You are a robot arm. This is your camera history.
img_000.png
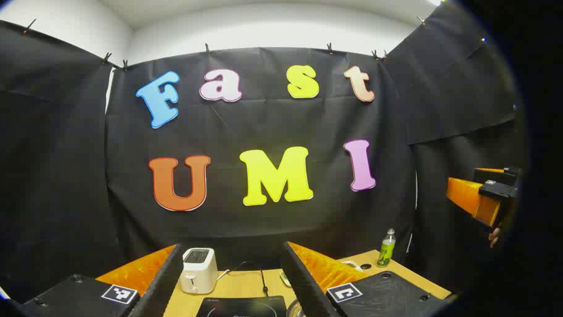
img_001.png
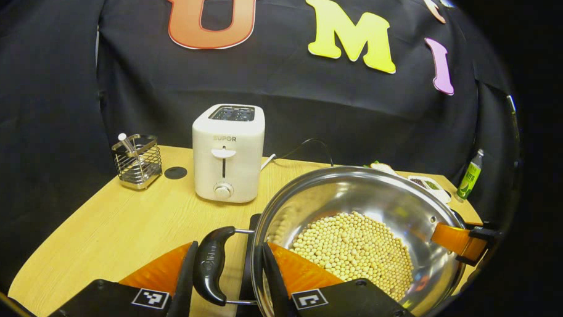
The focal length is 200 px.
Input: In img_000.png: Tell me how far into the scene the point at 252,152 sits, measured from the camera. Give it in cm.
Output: 92 cm
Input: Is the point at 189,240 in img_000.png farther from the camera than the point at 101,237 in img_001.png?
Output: yes
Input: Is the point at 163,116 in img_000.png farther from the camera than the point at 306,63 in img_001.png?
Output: yes
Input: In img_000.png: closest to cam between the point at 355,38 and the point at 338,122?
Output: the point at 338,122
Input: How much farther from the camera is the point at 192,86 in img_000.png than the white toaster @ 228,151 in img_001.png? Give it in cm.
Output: 64 cm
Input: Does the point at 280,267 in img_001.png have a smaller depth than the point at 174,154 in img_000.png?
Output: yes
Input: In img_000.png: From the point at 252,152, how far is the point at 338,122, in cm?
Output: 50 cm
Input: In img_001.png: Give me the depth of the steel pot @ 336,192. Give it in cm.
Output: 24 cm
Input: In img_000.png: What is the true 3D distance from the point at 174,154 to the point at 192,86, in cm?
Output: 44 cm
